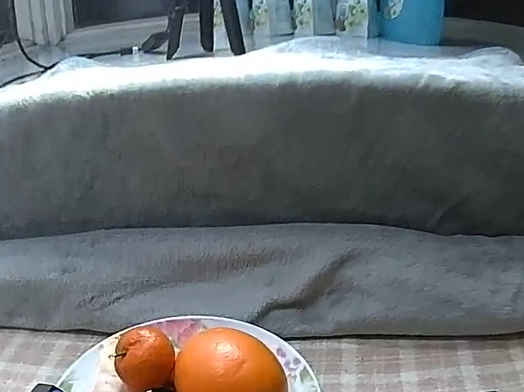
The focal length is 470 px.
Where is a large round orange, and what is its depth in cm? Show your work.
Pixel: (230, 381)
Opposite edges: (174, 380), (286, 380)
Apparent size = 286 - 174 = 112 px
Real size: about 6.8 cm
Depth = focal length * real size / apparent size = 470 * 6.8 / 112 = 28.5 cm
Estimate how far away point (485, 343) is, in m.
0.35
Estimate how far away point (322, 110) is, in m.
0.34
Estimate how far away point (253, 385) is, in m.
0.26
